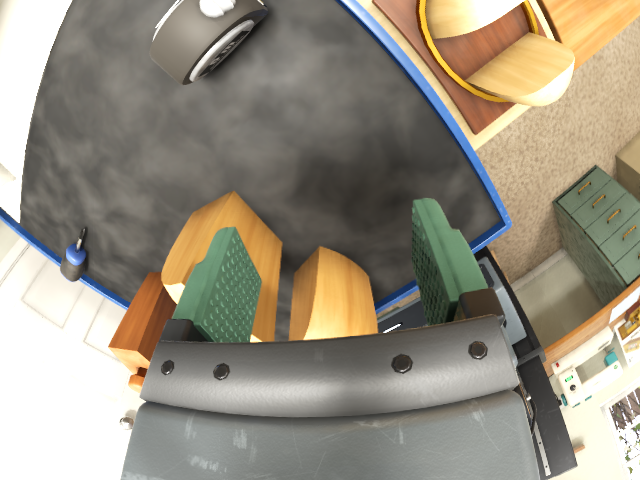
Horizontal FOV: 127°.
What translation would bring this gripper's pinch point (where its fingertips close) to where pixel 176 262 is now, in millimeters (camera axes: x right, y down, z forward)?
(-105, 14, 56)

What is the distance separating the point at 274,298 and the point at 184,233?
0.095 meters

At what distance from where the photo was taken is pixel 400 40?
0.963 ft

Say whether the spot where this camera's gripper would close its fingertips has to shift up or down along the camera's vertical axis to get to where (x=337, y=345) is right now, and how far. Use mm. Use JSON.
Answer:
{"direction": "down", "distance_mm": 22}

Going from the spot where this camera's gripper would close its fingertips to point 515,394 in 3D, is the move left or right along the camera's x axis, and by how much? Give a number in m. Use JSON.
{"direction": "right", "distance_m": 0.037}

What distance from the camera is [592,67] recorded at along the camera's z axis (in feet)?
2.740

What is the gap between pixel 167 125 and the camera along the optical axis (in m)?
0.205

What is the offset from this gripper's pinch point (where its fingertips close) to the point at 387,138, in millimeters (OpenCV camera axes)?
(52, -86, 92)

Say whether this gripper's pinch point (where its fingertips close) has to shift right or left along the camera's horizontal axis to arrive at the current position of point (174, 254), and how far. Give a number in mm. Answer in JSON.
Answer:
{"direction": "left", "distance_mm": 115}

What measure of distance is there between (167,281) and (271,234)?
12.5cm

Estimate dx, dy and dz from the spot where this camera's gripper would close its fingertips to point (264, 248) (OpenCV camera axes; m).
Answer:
(-0.054, 0.005, 0.127)

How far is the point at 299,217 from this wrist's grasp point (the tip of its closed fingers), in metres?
0.145

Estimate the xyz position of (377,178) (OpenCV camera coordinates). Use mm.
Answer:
(51, -54, 247)

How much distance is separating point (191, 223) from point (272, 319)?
4.31 inches

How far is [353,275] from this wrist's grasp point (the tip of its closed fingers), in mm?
170

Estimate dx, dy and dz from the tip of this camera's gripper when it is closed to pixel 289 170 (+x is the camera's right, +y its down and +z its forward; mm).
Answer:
(-30, -62, 109)

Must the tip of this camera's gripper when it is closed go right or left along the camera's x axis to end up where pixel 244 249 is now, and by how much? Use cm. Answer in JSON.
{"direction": "left", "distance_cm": 3.9}

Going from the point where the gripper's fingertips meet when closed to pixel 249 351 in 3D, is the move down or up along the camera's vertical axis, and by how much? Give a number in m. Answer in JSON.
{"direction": "down", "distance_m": 0.026}

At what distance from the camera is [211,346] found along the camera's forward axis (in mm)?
70

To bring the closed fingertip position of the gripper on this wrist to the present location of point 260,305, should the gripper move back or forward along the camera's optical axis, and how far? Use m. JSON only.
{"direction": "forward", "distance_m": 0.088}
